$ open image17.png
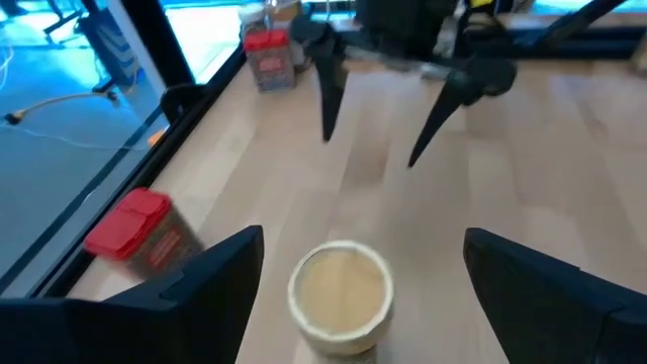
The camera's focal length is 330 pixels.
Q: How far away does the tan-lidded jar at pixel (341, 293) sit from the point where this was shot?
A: 178 millimeters.
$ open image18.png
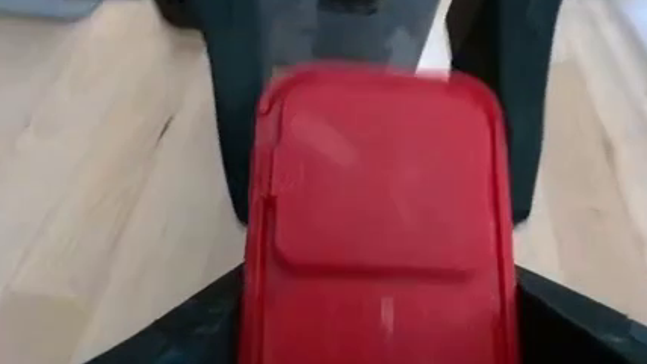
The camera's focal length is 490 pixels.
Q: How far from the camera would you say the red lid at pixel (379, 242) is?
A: 80 millimeters.
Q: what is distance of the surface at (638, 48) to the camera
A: 402 millimeters.
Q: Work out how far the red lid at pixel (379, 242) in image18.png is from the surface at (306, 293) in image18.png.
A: 14 millimeters.
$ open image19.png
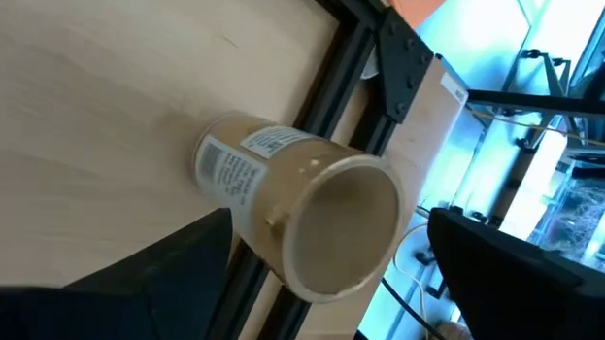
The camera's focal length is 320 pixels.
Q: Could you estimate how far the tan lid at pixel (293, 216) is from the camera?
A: 99 millimeters.
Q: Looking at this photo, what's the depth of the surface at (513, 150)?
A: 2437 millimeters.
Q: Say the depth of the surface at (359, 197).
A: 128 millimeters.
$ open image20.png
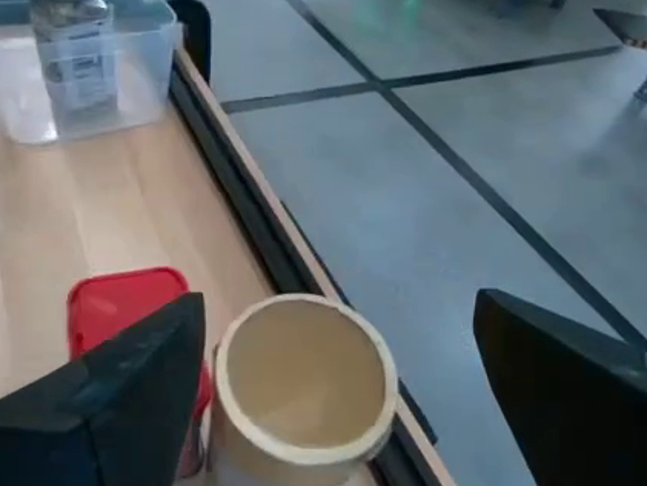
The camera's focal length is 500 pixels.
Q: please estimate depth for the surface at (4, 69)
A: 303 millimeters.
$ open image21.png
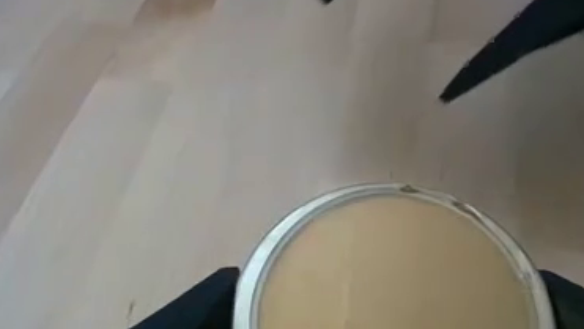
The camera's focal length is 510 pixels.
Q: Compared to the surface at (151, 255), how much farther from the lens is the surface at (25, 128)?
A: 56 millimeters.
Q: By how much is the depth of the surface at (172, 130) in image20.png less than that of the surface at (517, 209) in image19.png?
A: 2115 millimeters.
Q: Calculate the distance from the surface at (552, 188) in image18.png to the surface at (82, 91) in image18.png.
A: 315 millimeters.
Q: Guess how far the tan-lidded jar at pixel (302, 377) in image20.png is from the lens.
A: 158 millimeters.
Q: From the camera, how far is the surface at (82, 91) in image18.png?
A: 341 millimeters.
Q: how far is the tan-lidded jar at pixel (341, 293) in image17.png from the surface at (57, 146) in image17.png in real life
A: 2570 millimeters.
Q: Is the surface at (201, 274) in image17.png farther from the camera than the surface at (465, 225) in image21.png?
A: No.
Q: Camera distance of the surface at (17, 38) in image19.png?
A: 134 millimeters.
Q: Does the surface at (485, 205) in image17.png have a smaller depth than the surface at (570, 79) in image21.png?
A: No.
